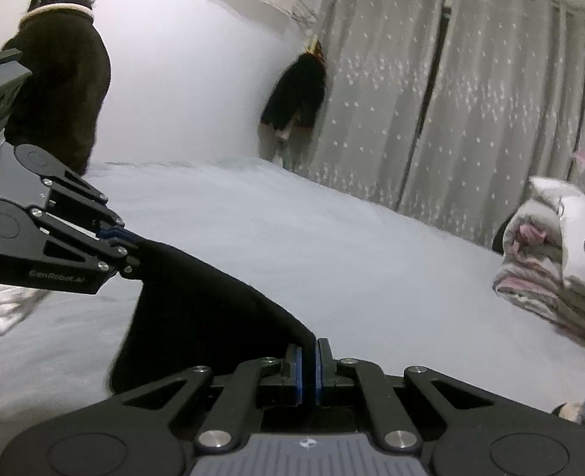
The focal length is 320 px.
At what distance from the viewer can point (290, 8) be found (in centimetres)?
229.5

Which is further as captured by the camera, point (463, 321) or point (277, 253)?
point (277, 253)

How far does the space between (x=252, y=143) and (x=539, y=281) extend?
251.1 centimetres

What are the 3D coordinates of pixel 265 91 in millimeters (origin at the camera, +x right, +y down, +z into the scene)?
(-246, -1303, 2596)

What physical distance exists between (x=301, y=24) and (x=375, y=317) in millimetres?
3009

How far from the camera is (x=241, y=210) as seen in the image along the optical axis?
35.60 inches

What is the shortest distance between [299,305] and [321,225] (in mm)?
489

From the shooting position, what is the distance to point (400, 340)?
43.8cm

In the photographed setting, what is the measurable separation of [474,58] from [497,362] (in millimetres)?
2443

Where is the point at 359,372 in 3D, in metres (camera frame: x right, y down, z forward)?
(0.020, 0.039, 0.086)

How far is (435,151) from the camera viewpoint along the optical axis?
7.247 ft

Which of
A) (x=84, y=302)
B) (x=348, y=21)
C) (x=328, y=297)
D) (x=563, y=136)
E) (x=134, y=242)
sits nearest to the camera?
(x=134, y=242)

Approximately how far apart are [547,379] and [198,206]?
2.972 feet

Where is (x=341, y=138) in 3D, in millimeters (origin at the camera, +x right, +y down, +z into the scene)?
(414, -860, 2613)

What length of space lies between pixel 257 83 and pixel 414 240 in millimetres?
2108

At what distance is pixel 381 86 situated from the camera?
2.36 m

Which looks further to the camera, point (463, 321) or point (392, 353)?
point (463, 321)

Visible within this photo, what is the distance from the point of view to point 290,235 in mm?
795

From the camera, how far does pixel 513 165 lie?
188.0cm

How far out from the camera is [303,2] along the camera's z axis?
2.37 metres

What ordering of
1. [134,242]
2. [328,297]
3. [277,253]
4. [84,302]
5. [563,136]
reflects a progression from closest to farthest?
[134,242]
[84,302]
[328,297]
[277,253]
[563,136]

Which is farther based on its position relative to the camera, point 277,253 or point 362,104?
point 362,104

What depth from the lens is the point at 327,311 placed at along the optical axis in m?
0.48
